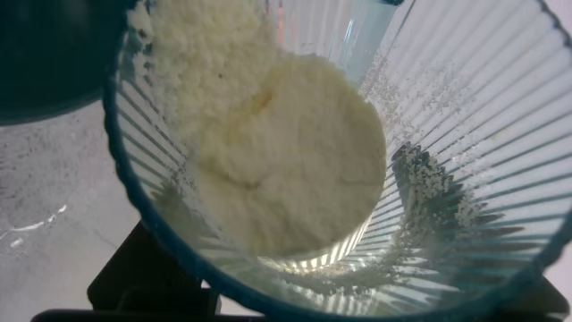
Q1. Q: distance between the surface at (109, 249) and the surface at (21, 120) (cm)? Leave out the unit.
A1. 59.2

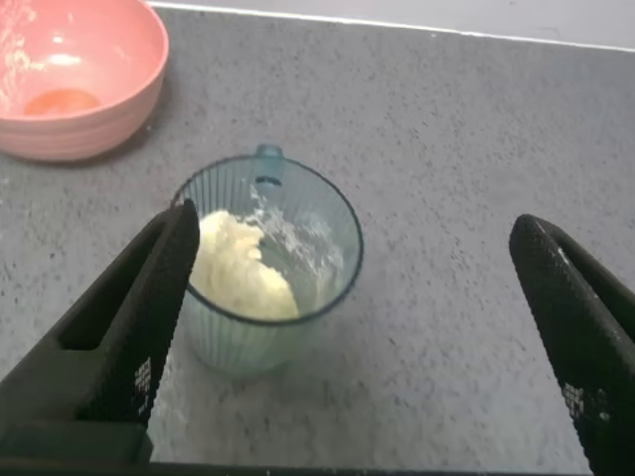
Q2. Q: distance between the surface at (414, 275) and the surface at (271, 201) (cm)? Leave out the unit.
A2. 14.2

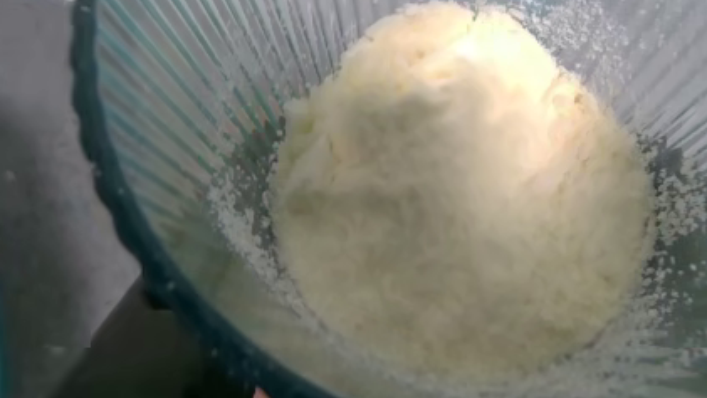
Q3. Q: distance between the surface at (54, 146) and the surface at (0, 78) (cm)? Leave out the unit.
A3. 5.4

